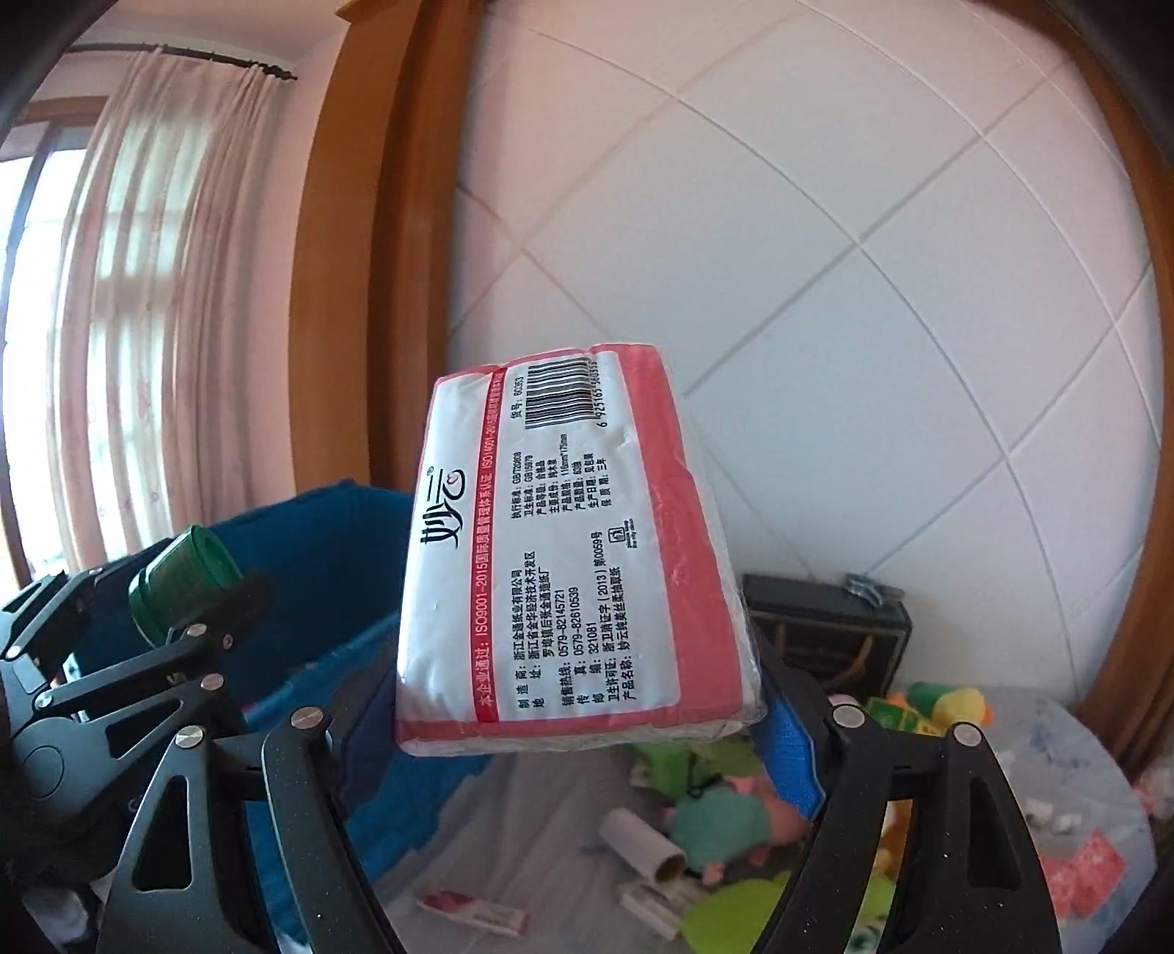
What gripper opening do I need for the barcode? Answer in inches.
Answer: 0.8 inches
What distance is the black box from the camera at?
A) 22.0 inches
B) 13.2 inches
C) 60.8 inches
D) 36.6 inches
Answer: A)
